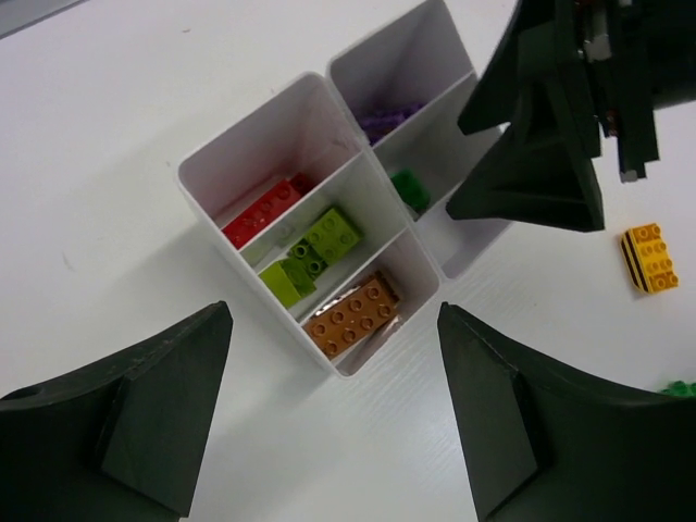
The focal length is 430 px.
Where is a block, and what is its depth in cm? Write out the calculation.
Position in the image: (644, 249)
Opposite edges: (636, 228), (659, 291)
Size in pixels = sqrt((659 - 636)^2 + (291 - 228)^2) = 67 px
Real size ≈ 6.1 cm
Distance = focal length * real size / size in pixels = 430 * 6.1 / 67 = 39.1 cm
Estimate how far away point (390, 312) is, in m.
0.317
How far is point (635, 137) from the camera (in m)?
0.170
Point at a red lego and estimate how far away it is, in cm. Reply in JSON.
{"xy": [284, 195], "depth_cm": 30.3}
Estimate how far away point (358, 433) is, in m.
0.323
